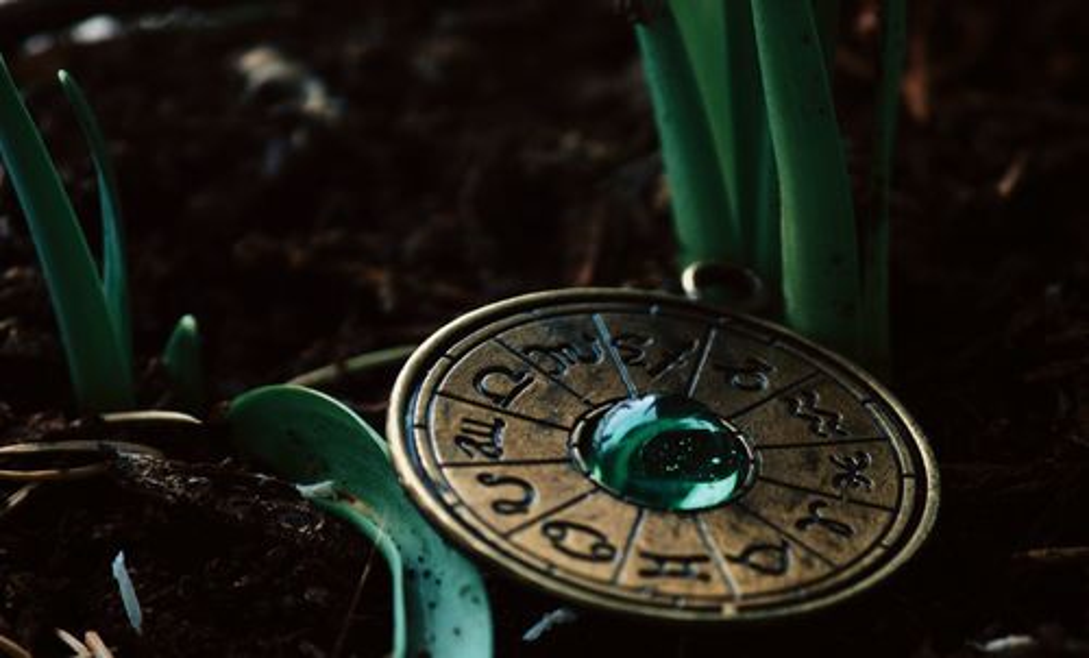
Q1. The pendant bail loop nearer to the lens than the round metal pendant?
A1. No.

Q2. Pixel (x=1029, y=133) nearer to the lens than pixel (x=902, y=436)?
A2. No.

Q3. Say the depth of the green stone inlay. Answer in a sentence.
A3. The green stone inlay has a depth from the camera of 151 mm.

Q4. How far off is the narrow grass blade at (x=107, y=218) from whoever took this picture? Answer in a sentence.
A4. The camera sees the narrow grass blade at (x=107, y=218) at a depth of 162 mm.

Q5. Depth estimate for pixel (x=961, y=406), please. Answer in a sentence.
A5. The estimated depth of pixel (x=961, y=406) from the camera is 168 mm.

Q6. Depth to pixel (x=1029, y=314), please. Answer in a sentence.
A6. The scene depth at pixel (x=1029, y=314) is 175 mm.

